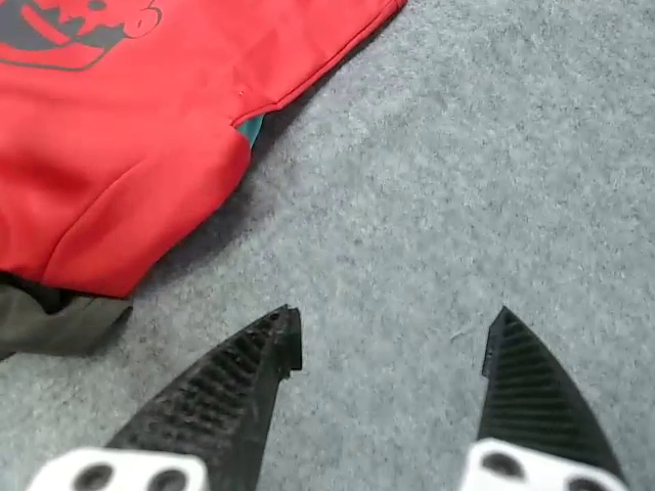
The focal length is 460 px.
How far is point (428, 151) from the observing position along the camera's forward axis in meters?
0.286

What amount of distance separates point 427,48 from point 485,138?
0.071 meters

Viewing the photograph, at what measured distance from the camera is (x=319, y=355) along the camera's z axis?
25.9 cm

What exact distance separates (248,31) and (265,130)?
5.9cm

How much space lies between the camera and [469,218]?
0.276 metres

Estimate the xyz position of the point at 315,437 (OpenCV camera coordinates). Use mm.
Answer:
(-3, 106, 250)

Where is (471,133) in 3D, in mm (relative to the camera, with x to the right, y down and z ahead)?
(92, -65, 287)

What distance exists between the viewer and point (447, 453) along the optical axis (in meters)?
0.246

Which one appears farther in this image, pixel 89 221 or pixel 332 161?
pixel 332 161

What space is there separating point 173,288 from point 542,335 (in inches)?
8.14

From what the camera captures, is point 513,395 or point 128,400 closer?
point 513,395

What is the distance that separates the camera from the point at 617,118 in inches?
11.24

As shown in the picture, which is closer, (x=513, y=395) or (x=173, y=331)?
(x=513, y=395)

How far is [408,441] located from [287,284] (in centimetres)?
10.7

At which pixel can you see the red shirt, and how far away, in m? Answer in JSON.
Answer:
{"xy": [124, 123], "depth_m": 0.236}

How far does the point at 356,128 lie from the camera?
0.291m

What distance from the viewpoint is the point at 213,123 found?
9.21 inches

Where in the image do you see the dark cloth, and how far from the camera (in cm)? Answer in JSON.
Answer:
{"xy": [51, 318], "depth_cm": 23.3}

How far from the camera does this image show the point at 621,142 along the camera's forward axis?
28.2cm
